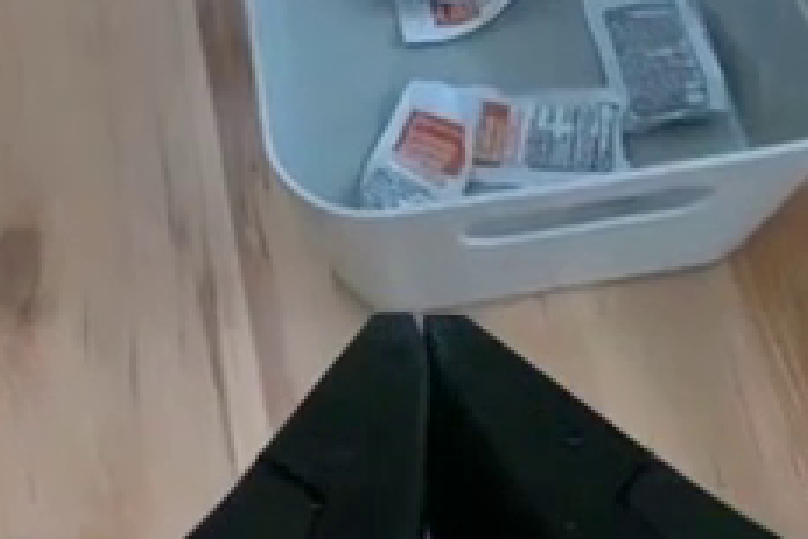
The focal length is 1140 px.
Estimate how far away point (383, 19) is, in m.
0.357
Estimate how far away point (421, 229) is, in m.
0.256
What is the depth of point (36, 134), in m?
0.352
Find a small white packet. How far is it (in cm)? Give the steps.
Pixel: (648, 33)
Edge pixels: (608, 71), (707, 38)
Size in pixels = sqrt((707 - 608)^2 + (71 - 38)^2) = 104 px
Actual size: about 3.0 cm
Distance from the camera = focal length * actual size / size in pixels = 1140 * 3.0 / 104 = 32.9 cm
